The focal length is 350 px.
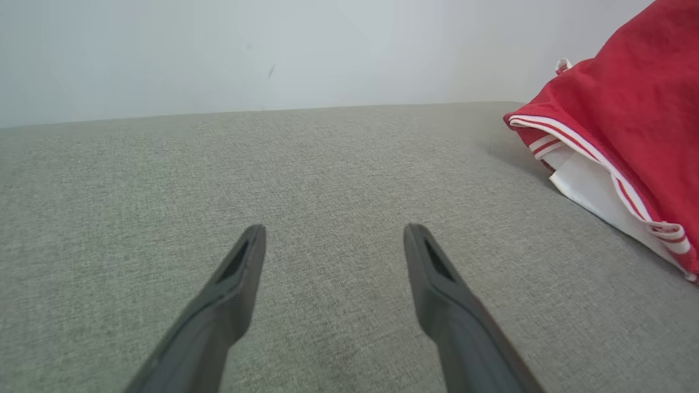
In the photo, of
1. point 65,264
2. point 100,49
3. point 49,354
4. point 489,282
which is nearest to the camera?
point 49,354

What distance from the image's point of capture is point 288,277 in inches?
6.44

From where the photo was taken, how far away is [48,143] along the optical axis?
22.6cm

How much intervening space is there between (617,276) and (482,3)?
1.739ft

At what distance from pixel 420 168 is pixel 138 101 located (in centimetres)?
35.8

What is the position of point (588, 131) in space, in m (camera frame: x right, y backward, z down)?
(0.207, -0.312, -0.057)

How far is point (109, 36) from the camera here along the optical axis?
0.37 metres

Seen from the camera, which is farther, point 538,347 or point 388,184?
point 388,184

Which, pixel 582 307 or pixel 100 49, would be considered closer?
pixel 582 307

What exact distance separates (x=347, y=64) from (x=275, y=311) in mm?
475

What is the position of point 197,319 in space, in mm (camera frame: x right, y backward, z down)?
(-32, -70, 26)

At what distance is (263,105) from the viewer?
50.8 cm

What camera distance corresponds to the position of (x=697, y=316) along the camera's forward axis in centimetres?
21.5

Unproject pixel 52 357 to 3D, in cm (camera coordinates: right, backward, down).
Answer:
(-10.3, -11.0, 5.6)

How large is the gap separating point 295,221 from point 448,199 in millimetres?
121

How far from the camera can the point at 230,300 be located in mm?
76

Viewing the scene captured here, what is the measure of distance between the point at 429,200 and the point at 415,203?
1.3 centimetres

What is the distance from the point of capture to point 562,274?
0.720 feet

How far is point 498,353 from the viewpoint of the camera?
63 mm

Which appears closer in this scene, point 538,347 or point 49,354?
point 49,354

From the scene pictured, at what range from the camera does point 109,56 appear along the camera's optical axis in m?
0.38

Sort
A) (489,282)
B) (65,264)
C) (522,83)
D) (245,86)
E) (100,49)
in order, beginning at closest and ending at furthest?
(65,264) → (489,282) → (100,49) → (245,86) → (522,83)

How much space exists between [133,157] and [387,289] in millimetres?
187
